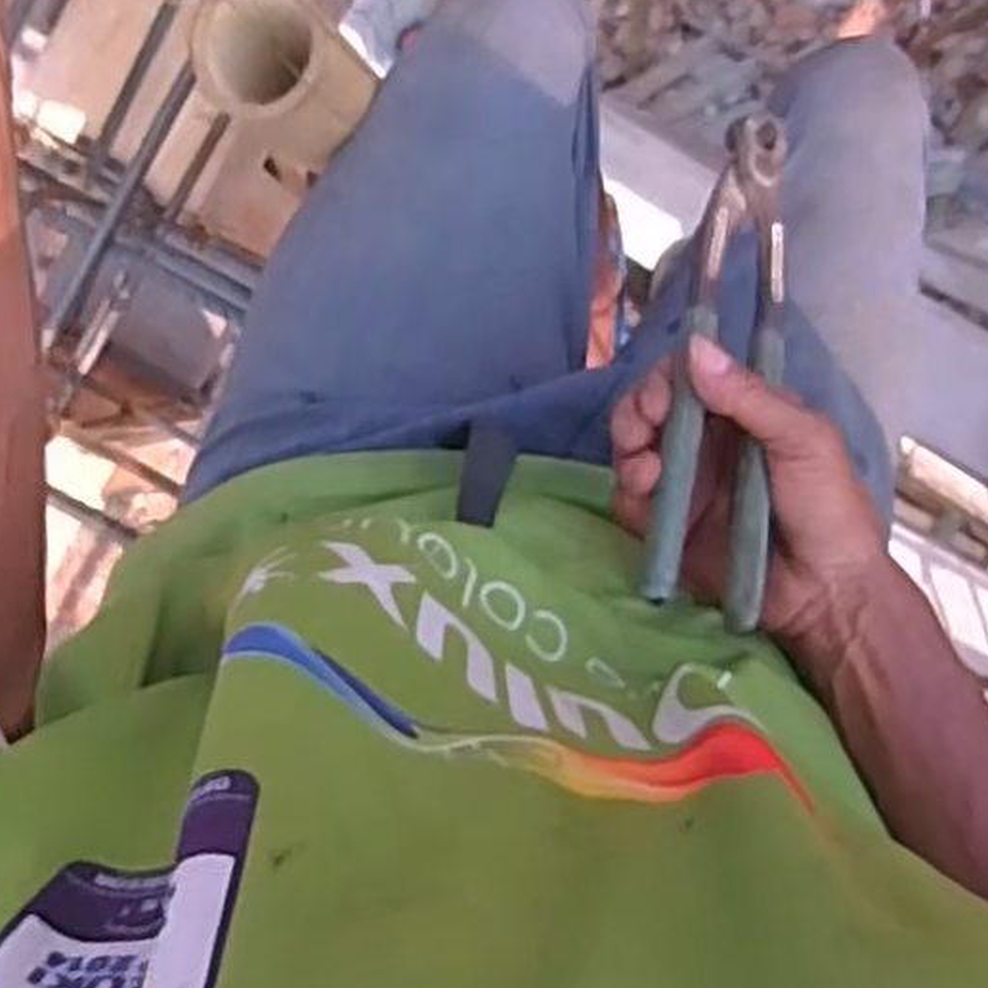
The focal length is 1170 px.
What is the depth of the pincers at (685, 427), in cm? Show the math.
Endpoints: (777, 123), (724, 619)
Real size ≈ 20.0 cm
Size in the image = √((777 − 724)² + (619 − 123)²) = 499 px
Depth = focal length × real size / size in the image = 1170 × 20.0 / 499 = 46.9 cm
